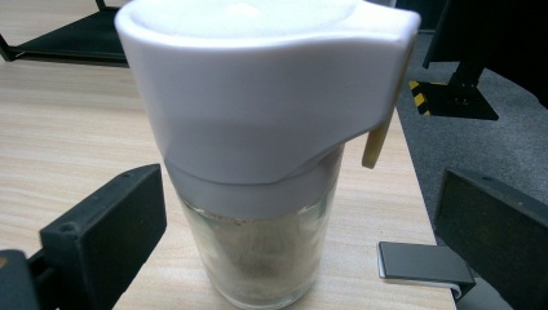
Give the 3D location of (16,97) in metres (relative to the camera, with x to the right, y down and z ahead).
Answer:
(-0.269, -0.060, 0.291)

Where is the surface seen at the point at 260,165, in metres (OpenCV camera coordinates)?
(-0.003, 0.002, 0.061)

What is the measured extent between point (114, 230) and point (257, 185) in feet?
0.11

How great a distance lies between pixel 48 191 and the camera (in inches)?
7.52

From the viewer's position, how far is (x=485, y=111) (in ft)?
4.10

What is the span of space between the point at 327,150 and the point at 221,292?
9.4 cm

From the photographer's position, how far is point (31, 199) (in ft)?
0.61

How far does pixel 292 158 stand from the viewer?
0.06m

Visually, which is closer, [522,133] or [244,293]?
[244,293]

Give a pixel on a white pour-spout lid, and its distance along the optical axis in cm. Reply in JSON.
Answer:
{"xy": [259, 83], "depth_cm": 4.8}

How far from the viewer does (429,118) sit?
4.121ft

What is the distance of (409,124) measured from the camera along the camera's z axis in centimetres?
122.1

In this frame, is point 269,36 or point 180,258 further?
point 180,258

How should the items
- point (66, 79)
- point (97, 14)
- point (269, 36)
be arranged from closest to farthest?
point (269, 36) < point (66, 79) < point (97, 14)

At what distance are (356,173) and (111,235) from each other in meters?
0.16

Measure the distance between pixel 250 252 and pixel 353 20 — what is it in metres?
0.07

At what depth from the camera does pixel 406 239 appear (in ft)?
0.51

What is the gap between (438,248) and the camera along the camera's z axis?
147 millimetres
